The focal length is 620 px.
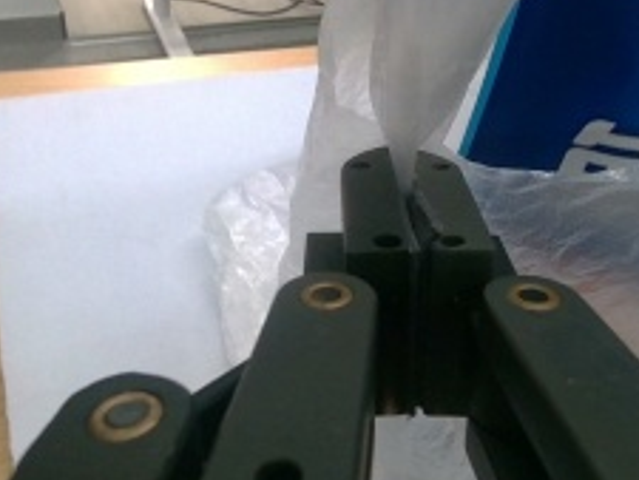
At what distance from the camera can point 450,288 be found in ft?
0.28

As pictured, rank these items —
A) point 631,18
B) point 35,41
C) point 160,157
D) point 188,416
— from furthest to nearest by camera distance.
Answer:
point 35,41
point 160,157
point 631,18
point 188,416

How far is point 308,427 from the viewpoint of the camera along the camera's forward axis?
5.8 centimetres

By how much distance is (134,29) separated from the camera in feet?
5.85

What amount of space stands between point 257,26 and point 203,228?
5.550ft

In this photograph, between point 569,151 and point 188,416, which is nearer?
point 188,416

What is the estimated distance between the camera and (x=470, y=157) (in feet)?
0.59

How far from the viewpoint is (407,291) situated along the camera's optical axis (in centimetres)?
8.7

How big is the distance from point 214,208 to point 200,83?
16.3 centimetres

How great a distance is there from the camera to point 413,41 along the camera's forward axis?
0.392 ft

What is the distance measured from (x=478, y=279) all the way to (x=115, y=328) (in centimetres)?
24.8

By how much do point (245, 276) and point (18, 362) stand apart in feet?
0.35

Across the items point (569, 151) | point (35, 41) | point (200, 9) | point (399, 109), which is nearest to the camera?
point (399, 109)

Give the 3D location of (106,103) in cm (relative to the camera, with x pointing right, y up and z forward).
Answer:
(-14.5, 9.3, 42.4)

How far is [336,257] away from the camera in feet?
0.31

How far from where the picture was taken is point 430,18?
4.59 inches

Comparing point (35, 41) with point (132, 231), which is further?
point (35, 41)

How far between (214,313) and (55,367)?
7.5cm

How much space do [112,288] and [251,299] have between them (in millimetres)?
73

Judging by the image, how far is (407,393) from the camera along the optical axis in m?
0.09

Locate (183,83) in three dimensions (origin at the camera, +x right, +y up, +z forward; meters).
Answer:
(-0.099, 0.114, 0.452)

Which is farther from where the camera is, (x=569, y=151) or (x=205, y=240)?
(x=205, y=240)

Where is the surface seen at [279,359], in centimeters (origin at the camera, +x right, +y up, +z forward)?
(-0.4, -1.3, 6.7)
